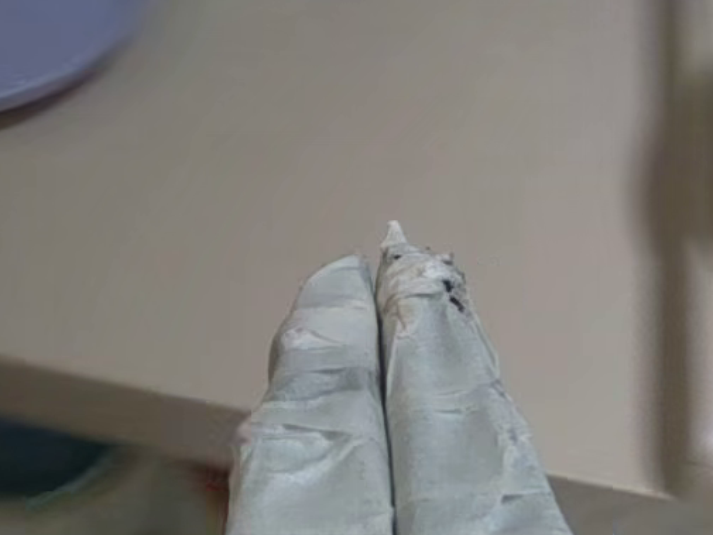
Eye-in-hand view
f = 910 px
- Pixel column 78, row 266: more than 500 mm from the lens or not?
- nope
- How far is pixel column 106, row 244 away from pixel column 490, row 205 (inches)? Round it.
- approximately 6 in
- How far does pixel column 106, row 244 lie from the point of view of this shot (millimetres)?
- approximately 361 mm
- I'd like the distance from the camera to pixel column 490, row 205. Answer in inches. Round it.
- approximately 15 in
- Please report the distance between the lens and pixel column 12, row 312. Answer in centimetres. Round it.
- approximately 34 cm
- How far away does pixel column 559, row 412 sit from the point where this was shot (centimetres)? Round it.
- approximately 35 cm
